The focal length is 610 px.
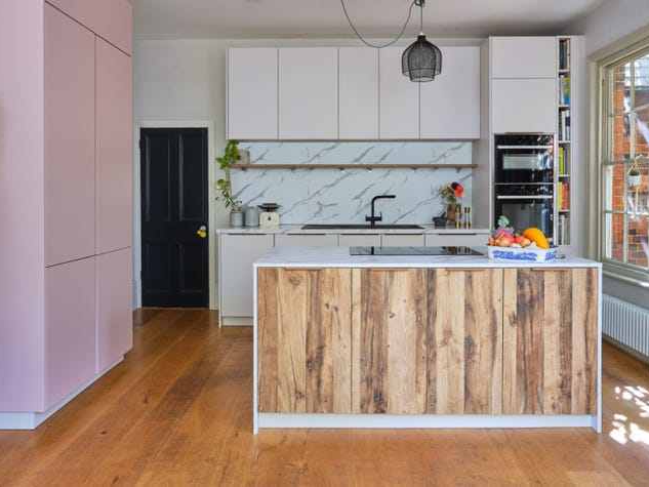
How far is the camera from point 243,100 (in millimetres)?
5742

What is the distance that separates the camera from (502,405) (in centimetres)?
304

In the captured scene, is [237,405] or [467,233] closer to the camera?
[237,405]

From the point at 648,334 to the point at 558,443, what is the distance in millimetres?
1707

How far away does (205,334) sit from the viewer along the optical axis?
528 centimetres

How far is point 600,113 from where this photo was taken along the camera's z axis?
519 cm

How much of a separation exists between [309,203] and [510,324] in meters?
3.51

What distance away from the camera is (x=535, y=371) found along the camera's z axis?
9.92 ft

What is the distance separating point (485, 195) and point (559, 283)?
2763mm

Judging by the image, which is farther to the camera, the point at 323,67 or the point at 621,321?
the point at 323,67

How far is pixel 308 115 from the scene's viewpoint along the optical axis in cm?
575

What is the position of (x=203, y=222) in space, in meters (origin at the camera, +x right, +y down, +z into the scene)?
(-1.25, -0.21, 6.34)

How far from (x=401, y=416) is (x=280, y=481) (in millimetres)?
828

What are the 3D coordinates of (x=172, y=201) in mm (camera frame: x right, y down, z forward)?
(-1573, -436, 6354)

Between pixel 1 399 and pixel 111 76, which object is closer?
pixel 1 399

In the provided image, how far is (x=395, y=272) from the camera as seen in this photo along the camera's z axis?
119 inches

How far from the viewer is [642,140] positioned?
457 centimetres

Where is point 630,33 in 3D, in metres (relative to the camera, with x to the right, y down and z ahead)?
(2.29, -1.58, 4.60)

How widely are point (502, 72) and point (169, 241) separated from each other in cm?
366

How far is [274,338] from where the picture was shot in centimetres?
303

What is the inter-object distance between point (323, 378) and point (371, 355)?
0.87 ft

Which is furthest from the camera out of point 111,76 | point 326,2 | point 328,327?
point 326,2

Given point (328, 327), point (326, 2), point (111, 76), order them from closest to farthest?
1. point (328, 327)
2. point (111, 76)
3. point (326, 2)
